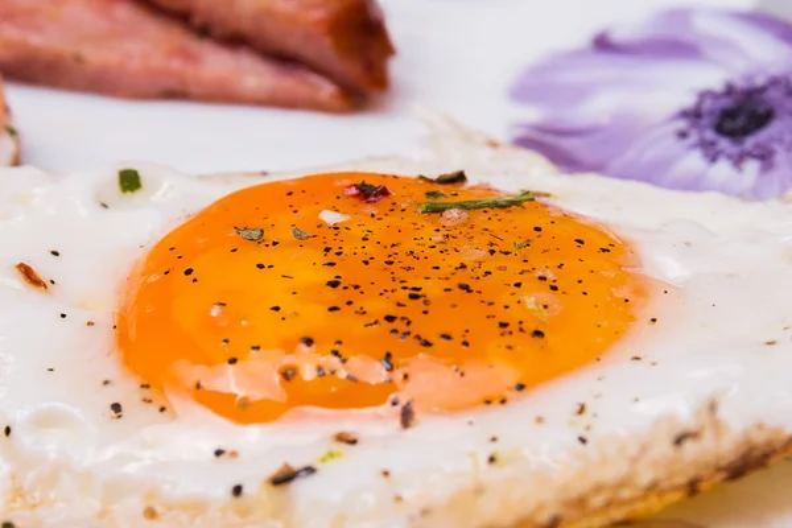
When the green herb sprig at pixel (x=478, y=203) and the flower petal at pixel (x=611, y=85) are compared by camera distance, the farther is the flower petal.
